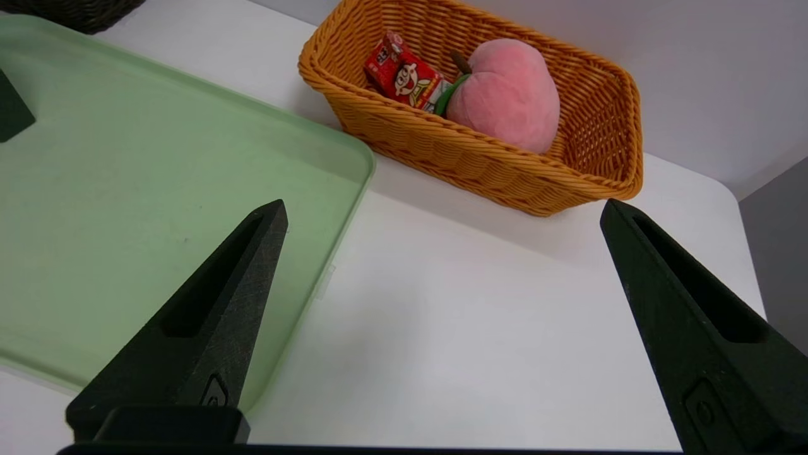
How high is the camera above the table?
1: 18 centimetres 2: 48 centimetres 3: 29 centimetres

3

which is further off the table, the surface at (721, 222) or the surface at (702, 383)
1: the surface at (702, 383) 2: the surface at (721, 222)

1

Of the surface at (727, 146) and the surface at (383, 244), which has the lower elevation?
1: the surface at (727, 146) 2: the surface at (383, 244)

2

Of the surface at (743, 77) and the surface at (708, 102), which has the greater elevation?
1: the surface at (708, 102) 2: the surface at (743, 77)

2

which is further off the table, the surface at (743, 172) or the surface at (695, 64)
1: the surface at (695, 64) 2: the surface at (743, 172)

1

